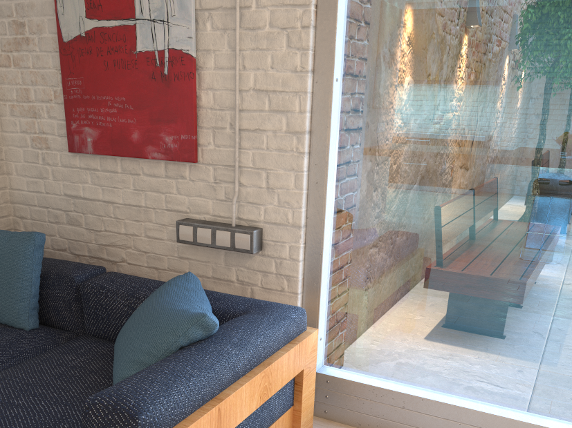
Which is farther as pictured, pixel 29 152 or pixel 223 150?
pixel 29 152

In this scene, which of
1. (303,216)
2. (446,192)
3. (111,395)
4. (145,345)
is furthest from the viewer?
(303,216)

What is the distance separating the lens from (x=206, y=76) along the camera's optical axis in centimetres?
266

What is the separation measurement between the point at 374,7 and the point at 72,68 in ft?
4.60

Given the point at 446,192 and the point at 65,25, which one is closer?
the point at 446,192

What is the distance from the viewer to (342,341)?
266 cm

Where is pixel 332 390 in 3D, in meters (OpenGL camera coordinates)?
(0.21, -0.79, -2.64)

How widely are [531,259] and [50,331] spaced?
6.52 feet

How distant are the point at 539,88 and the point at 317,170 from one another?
2.75 feet

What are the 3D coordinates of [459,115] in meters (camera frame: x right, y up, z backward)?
(0.63, 0.35, -2.32)

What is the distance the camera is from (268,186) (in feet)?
8.54

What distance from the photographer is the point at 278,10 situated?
2479mm

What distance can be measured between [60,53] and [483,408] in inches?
96.5

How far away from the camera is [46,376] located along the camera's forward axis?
209 cm

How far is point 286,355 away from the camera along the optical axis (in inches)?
83.0

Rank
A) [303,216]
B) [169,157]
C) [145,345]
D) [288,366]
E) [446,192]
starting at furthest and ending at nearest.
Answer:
[169,157] > [303,216] > [446,192] > [288,366] > [145,345]

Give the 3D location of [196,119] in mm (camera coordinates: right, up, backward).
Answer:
(-381, 391, -2693)

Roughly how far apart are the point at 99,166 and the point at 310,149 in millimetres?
1103

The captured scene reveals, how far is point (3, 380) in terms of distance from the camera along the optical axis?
6.74 ft

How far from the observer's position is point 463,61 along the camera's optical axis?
2298 mm

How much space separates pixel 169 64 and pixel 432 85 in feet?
3.58

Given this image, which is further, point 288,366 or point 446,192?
point 446,192

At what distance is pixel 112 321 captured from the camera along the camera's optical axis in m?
2.49
